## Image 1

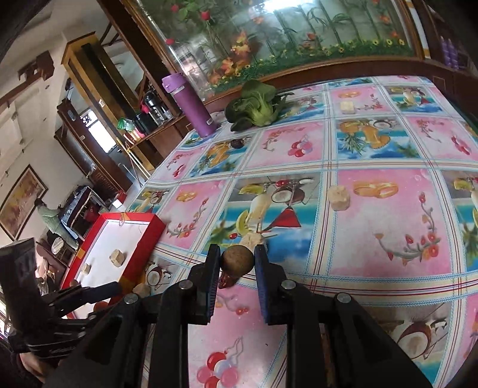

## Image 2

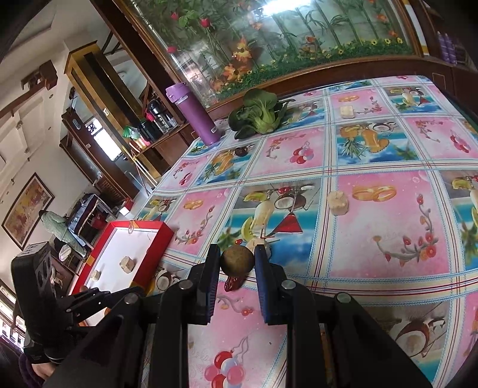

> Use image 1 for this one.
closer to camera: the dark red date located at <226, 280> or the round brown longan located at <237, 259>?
round brown longan
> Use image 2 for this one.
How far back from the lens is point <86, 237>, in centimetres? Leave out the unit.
288.1
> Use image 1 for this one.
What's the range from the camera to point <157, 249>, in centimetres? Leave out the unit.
25.6
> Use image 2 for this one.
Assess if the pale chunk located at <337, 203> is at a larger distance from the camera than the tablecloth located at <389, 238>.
yes
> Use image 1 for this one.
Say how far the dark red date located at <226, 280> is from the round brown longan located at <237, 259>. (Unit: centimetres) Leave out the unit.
7.1
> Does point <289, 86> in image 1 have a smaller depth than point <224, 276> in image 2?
no
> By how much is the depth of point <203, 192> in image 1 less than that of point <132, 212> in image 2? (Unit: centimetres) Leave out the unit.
256.7
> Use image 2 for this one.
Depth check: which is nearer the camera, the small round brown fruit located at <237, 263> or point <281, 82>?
small round brown fruit located at <237, 263>
